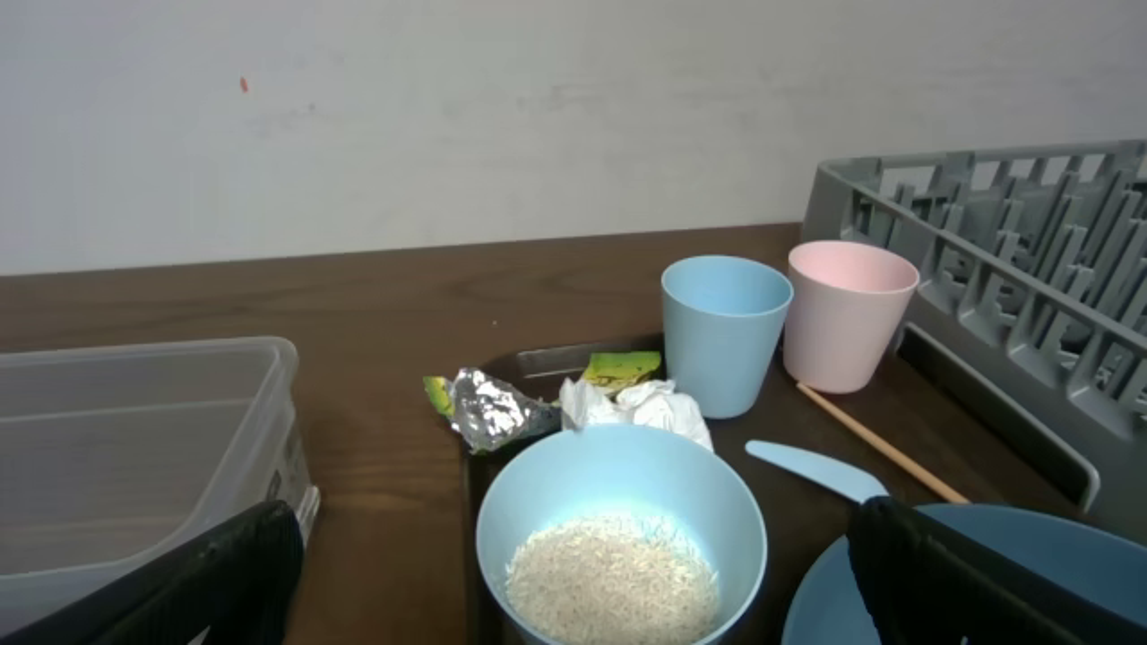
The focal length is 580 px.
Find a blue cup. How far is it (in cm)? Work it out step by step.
Pixel: (726, 294)
Edge pixels: (727, 257), (727, 416)
Span in pixels = 416 - 257 = 159 px
Physical span ≈ 9.9 cm
Depth = focal length × physical span / span in pixels = 580 × 9.9 / 159 = 36.1 cm
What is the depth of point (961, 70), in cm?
58.8
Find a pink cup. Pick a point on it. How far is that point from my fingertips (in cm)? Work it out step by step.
Where the fingertips would meet: at (571, 529), depth ≈ 9.5 cm
Pink cup: at (870, 305), depth ≈ 33.4 cm
Ahead = object depth - fingertip depth = 33.4 - 9.5 = 23.9 cm
Right of the fingertips ≈ 16.9 cm
Down from the fingertips ≈ -4.4 cm
Straight-line distance = √(ahead² + right² + down²) = √(23.9² + 16.9² + (-4.4)²) = 29.6 cm
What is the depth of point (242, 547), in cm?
7.9
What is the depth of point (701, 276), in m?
0.367
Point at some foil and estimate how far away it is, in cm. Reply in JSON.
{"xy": [499, 418], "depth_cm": 33.1}
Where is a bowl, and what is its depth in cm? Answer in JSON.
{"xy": [603, 468], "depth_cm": 28.5}
